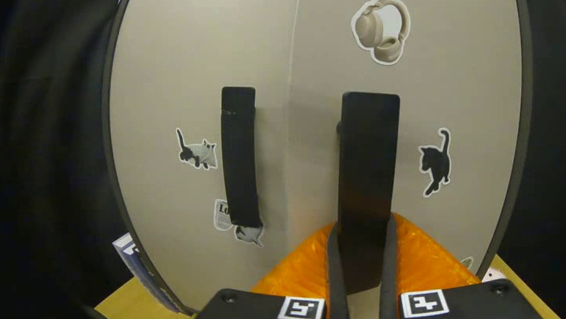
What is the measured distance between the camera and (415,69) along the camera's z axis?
0.152 m

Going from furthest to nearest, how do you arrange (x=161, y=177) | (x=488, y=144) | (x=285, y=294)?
(x=161, y=177) → (x=488, y=144) → (x=285, y=294)

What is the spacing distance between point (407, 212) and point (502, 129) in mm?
120

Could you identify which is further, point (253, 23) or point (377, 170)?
point (253, 23)

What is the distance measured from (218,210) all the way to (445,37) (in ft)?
0.847

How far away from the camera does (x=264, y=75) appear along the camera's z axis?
0.610 ft

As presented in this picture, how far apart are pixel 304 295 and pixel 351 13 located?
19.6cm

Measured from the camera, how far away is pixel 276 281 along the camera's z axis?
0.106 metres

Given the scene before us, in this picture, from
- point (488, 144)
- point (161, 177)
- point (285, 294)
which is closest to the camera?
point (285, 294)

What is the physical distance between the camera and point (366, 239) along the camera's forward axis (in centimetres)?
14.1

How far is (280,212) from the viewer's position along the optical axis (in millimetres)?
208

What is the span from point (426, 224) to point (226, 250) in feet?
0.629

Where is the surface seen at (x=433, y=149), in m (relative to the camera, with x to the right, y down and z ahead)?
(0.113, -0.006, 0.166)

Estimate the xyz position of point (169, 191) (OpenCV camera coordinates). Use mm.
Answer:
(-117, 40, 236)

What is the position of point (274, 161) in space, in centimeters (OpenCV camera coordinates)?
(-0.7, 0.2, 19.9)

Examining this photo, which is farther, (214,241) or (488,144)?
(214,241)

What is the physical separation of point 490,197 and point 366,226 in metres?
0.140

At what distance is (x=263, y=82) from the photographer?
0.187 metres

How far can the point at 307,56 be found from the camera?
15.9cm

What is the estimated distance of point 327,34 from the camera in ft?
0.503

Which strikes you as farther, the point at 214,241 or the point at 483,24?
the point at 214,241

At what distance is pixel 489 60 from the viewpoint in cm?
13.9

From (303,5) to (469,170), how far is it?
0.663ft
